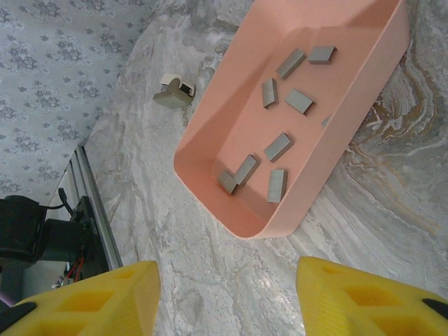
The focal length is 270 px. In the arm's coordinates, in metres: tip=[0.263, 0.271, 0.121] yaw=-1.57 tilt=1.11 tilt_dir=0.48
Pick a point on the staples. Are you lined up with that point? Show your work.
Staples: pixel (278, 146)
Going straight down, the gripper lands at: (348, 285)
Gap right in the picture ~ -0.029 m
Gap up in the picture ~ 0.105 m
Picture right, in the arm's axes = (cos(yaw), sin(yaw)) = (cos(-1.57), sin(-1.57)) = (0.001, -1.000)
Picture up, in the arm's axes = (-sin(yaw), cos(yaw)) = (1.000, 0.001)
Move = gap right * picture right + gap up * picture up = -0.029 * (0.001, -1.000) + 0.105 * (1.000, 0.001) = (0.105, 0.029) m
Target = tip + move = (0.263, 0.271) + (0.105, 0.029) = (0.368, 0.300) m
Distance to move = sqrt(0.105**2 + 0.029**2) = 0.109 m
Lined up (within 0.02 m)? 0.109 >= 0.02, so no
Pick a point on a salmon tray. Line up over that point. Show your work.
Salmon tray: pixel (224, 111)
Going straight down, the gripper lands at: (348, 285)
Gap right in the picture ~ -0.074 m
Gap up in the picture ~ 0.158 m
Picture right, in the arm's axes = (cos(yaw), sin(yaw)) = (cos(-1.57), sin(-1.57)) = (0.001, -1.000)
Picture up, in the arm's axes = (-sin(yaw), cos(yaw)) = (1.000, 0.001)
Move = gap right * picture right + gap up * picture up = -0.074 * (0.001, -1.000) + 0.158 * (1.000, 0.001) = (0.158, 0.074) m
Target = tip + move = (0.263, 0.271) + (0.158, 0.074) = (0.421, 0.345) m
Distance to move = sqrt(0.158**2 + 0.074**2) = 0.174 m
Lined up before the move (within 0.02 m)? 0.174 >= 0.02, so no
